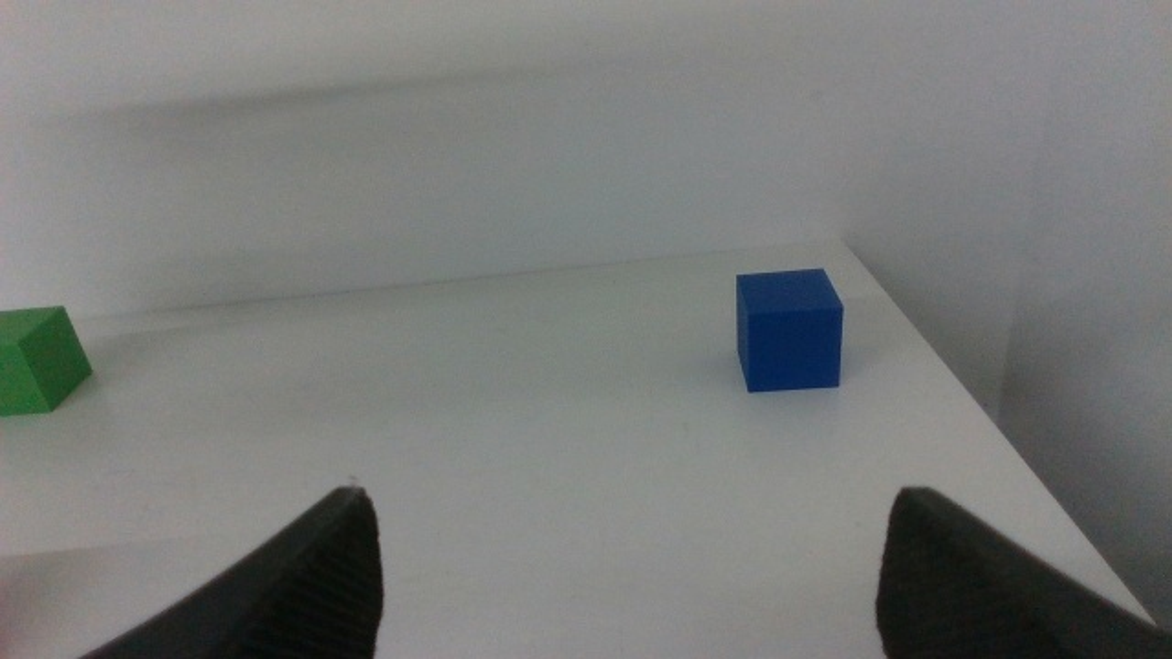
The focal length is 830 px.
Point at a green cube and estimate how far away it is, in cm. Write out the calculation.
Pixel: (37, 359)
Edges: (45, 308), (45, 412)
Apparent span = 412 - 308 = 104 px
True span ≈ 6.8 cm
Distance from the camera = focal length × true span / apparent span = 830 × 6.8 / 104 = 54.3 cm
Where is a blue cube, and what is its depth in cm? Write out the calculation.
Pixel: (790, 330)
Edges: (786, 271), (795, 389)
Apparent span = √((795 - 786)² + (389 - 271)²) = 118 px
True span ≈ 6.8 cm
Distance from the camera = focal length × true span / apparent span = 830 × 6.8 / 118 = 47.8 cm
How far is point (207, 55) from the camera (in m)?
0.564
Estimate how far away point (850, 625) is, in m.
0.317
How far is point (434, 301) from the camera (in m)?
0.623
